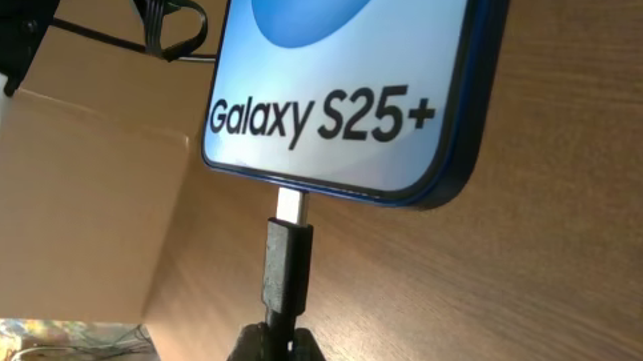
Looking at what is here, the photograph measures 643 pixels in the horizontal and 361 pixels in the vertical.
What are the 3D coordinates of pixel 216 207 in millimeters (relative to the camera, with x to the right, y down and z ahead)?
(-177, 45, 710)

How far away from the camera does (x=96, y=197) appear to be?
0.77 metres

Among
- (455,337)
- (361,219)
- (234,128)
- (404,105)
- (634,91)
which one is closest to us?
(404,105)

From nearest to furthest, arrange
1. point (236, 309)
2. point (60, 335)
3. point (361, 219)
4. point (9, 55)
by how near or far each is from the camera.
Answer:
point (9, 55) < point (361, 219) < point (236, 309) < point (60, 335)

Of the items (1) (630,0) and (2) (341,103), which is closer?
(2) (341,103)

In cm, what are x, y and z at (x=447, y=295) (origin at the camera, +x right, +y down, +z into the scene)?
(10.2, 9.3, 35.9)

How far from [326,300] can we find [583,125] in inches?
11.22

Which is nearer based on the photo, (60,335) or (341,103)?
(341,103)

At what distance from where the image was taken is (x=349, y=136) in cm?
7.3

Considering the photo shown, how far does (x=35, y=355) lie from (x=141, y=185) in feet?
5.84

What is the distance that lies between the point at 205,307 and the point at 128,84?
0.41 m

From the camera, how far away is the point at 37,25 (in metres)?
0.18

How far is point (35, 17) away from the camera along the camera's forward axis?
0.18 m

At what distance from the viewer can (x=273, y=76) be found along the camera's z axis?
9.4 centimetres

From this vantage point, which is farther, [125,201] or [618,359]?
[125,201]

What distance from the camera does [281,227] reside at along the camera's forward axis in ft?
0.29

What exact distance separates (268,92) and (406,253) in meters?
0.33

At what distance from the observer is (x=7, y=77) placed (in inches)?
7.04

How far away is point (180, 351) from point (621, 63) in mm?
691

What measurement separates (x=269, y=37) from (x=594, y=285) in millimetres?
278

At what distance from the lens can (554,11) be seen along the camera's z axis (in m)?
0.35

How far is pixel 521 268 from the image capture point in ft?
1.05

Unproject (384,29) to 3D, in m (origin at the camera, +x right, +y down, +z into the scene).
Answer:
(0.010, -0.024, 0.072)
